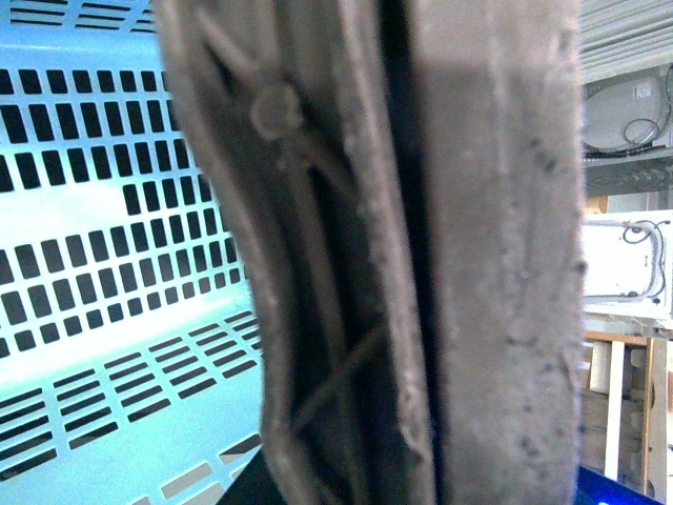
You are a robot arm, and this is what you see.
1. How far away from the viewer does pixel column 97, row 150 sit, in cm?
Close to 25.7 cm.
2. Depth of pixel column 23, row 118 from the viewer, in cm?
It's 22.9 cm away.
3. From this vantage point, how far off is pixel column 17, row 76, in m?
Pixel column 17, row 76 sits about 0.222 m away.
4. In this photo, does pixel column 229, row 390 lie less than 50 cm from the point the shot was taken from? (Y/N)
Y
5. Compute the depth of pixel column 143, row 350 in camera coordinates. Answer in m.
About 0.297 m from the camera.
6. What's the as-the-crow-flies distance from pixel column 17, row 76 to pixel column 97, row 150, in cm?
Looks like 5.2 cm.
